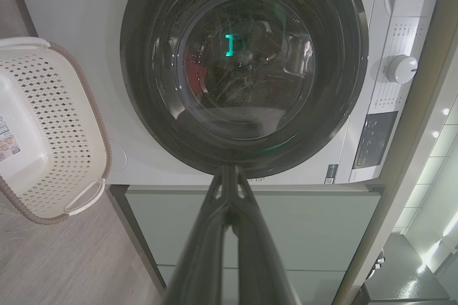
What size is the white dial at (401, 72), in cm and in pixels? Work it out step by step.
Physical span ≈ 5.6 cm
Edges: (399, 83), (405, 55)
Span in the image = sqrt((405 - 399)^2 + (83 - 55)^2) = 29 px
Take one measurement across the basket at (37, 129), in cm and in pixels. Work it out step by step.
Physical span ≈ 30.7 cm
Edges: (37, 38), (37, 223)
Span in the image = 223 - 38 = 185 px
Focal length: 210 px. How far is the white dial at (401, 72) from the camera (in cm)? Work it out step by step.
Depth = focal length * physical span / span in the image = 210 * 5.6 / 29 = 40.6 cm
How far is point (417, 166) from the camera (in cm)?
52.4
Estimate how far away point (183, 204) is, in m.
0.661
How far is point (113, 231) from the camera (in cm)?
74.7
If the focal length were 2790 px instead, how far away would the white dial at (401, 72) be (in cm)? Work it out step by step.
Depth = focal length * physical span / span in the image = 2790 * 5.6 / 29 = 538.8 cm
